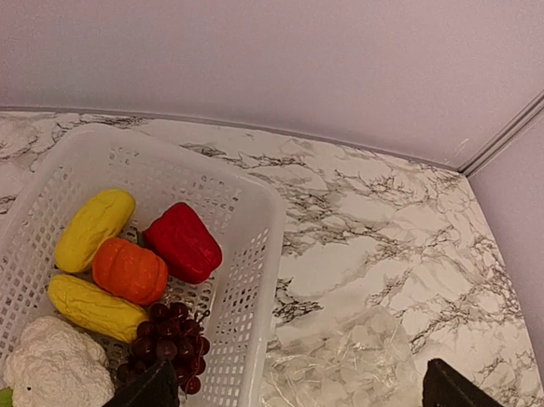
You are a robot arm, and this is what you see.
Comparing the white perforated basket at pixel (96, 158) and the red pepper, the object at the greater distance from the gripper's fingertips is the white perforated basket.
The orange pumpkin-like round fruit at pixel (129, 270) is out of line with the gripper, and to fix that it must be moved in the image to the right.
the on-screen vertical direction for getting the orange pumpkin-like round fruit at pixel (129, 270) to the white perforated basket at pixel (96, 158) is up
